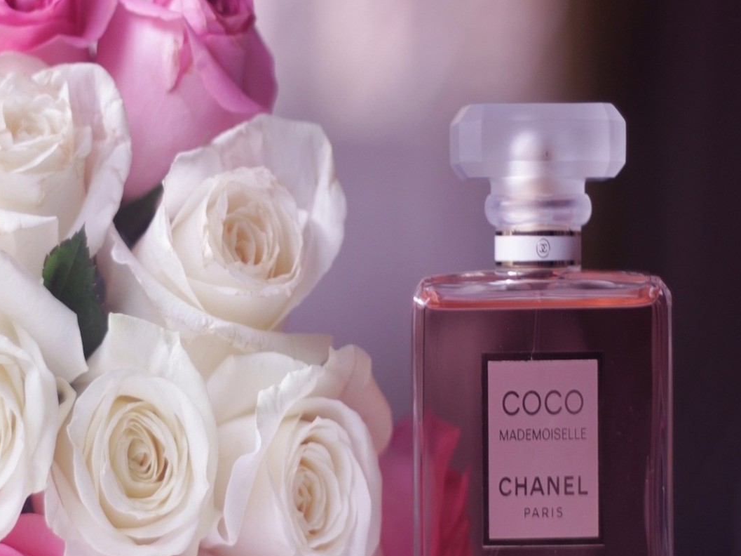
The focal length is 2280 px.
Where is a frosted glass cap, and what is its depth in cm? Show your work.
Location: (539, 141)
Edges: (451, 141), (624, 141)
Size in pixels = 624 - 451 = 173 px
Physical size ≈ 3.4 cm
Distance = focal length * physical size / size in pixels = 2280 * 3.4 / 173 = 44.8 cm
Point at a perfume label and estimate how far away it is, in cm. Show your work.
Location: (541, 448)
Edges: (539, 356), (543, 540)
Size in pixels = sqrt((543 - 539)^2 + (540 - 356)^2) = 184 px
Physical size ≈ 3.7 cm
Distance = focal length * physical size / size in pixels = 2280 * 3.7 / 184 = 45.8 cm
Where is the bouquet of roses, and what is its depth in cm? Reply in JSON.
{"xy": [55, 379], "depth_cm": 42.9}
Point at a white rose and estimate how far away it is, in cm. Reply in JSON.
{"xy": [300, 503], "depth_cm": 44.3}
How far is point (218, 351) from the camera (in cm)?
44.8
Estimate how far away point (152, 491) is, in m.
0.43
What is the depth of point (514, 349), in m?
0.45
